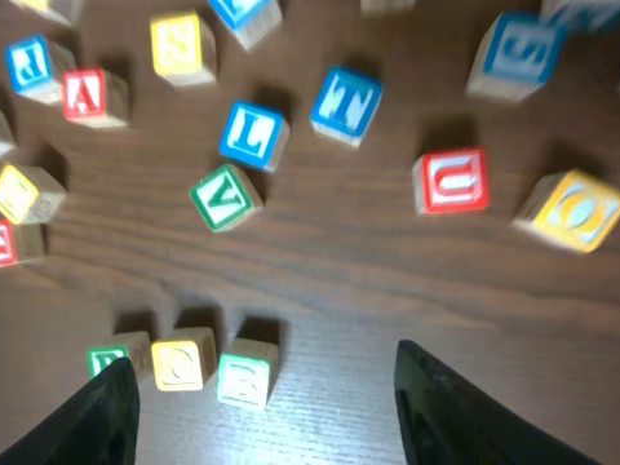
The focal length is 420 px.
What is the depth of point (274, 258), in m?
0.266
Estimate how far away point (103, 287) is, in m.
0.296
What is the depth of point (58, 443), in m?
0.061
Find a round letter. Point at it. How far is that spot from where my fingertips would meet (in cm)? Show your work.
Where the fingertips would meet: at (251, 384), depth ≈ 9.5 cm
Round letter: at (574, 209), depth ≈ 19.9 cm
Forward = object depth − fingertip depth = 19.9 − 9.5 = 10.4 cm
Right of the fingertips ≈ 15.5 cm
Down from the fingertips ≈ -4.5 cm
Total distance = √(forward² + right² + down²) = √(10.4² + 15.5² + (-4.5)²) = 19.2 cm
